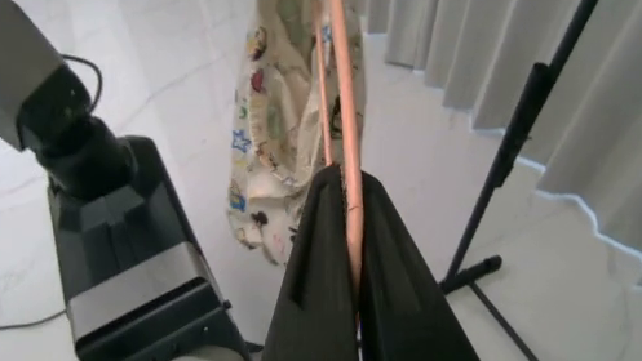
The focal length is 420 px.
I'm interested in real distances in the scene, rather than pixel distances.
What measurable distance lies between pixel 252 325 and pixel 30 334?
61.8 centimetres

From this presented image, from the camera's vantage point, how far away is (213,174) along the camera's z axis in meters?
1.506

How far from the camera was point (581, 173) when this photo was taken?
1.382 metres

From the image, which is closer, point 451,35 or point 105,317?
point 105,317

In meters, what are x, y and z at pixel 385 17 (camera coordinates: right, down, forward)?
(0.314, -0.802, 2.070)

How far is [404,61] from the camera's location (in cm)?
197.4

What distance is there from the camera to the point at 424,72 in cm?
193.8

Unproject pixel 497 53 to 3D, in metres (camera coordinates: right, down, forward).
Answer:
(0.610, -0.440, 1.461)

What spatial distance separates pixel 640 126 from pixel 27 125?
4.680ft

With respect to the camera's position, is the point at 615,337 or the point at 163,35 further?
the point at 163,35

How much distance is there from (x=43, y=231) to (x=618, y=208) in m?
1.836

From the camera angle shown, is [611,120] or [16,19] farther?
[611,120]

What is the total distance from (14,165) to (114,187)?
4.494ft

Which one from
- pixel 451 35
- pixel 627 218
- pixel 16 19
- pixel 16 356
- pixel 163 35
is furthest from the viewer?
pixel 163 35

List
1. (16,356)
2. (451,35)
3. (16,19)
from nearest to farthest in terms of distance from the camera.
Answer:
(16,19) → (16,356) → (451,35)

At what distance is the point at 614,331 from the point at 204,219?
1.249 m

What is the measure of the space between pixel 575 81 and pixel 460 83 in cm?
47.0

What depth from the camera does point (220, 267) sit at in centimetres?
124.3

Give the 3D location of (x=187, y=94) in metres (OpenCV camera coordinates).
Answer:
(-0.589, -0.378, 1.822)

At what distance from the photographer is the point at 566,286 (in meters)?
1.234

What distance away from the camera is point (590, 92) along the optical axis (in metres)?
1.244

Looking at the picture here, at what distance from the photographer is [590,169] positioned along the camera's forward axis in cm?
135.7

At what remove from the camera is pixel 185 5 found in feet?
7.793
